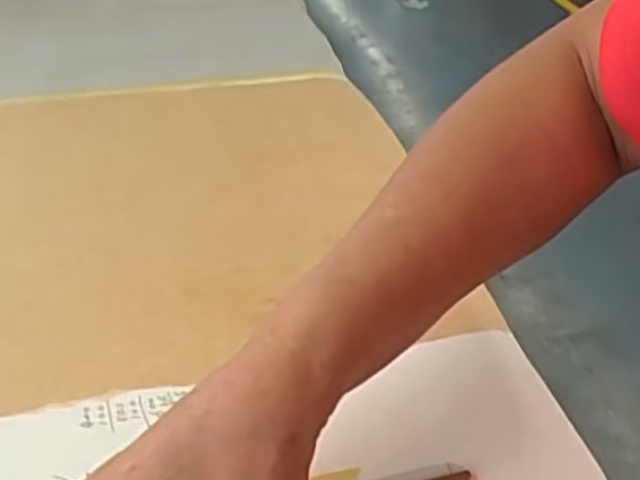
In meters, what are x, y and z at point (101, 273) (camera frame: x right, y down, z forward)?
(-0.122, 0.019, 0.448)

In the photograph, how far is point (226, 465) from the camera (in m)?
0.248

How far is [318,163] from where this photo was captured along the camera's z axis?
0.561 m

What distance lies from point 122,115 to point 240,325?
0.274 meters

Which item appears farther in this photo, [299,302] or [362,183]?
[362,183]

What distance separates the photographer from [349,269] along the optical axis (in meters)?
0.292

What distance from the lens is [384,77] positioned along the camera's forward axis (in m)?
2.532

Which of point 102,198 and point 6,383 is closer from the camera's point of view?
point 6,383

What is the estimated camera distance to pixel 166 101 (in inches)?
25.24

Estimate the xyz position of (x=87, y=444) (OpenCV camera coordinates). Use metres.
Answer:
(-0.101, 0.089, 0.351)

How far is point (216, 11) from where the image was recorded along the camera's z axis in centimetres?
85.3

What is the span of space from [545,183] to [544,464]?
12.3 centimetres

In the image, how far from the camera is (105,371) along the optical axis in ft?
1.286

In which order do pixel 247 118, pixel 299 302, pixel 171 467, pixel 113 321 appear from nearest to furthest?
1. pixel 171 467
2. pixel 299 302
3. pixel 113 321
4. pixel 247 118

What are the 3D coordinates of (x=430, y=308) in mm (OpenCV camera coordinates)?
(45, 28, 317)

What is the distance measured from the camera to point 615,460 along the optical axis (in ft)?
4.148

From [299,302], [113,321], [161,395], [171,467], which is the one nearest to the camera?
[171,467]

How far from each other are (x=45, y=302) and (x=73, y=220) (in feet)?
0.271

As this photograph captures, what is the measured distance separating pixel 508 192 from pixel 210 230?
0.221 metres

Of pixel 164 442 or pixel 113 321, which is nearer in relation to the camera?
pixel 164 442

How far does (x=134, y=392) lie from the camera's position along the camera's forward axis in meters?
0.375

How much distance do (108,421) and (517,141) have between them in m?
0.221

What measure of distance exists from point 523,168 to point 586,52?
0.075m
